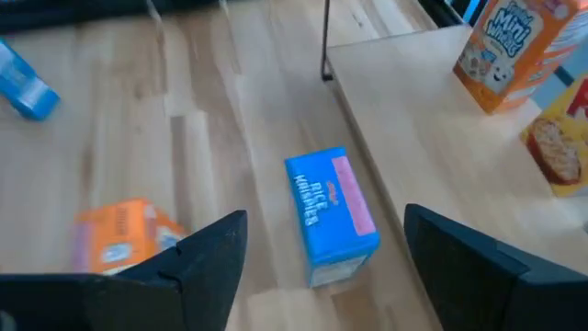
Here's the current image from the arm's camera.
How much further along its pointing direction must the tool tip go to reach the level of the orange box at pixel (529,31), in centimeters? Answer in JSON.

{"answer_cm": 17.3}

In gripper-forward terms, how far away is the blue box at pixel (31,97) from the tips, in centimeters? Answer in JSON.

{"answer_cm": 26.5}

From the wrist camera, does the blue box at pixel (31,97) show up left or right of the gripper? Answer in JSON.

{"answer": "left"}

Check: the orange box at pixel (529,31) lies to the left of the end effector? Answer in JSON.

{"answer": false}

